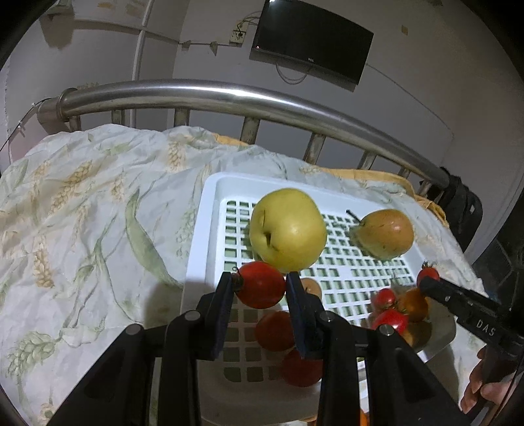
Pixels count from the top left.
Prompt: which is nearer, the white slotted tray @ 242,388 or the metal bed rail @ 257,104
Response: the white slotted tray

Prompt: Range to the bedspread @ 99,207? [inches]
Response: 7.0 in

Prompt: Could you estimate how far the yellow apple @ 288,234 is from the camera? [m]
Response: 0.146 m

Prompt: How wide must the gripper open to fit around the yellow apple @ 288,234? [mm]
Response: 63 mm

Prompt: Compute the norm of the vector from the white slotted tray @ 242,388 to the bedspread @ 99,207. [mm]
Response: 230 mm

